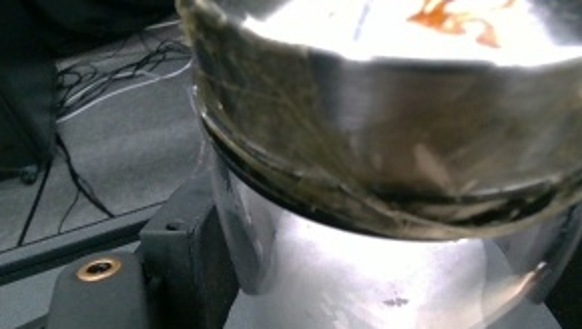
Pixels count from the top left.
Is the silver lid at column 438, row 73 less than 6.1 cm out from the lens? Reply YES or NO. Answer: YES
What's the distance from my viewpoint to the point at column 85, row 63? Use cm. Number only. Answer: 200.7
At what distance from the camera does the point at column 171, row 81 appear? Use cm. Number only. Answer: 183.8
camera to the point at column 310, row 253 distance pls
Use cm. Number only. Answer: 6.2
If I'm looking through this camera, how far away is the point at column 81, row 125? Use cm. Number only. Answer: 166.8
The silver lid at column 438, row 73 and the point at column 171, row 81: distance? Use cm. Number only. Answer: 189.3
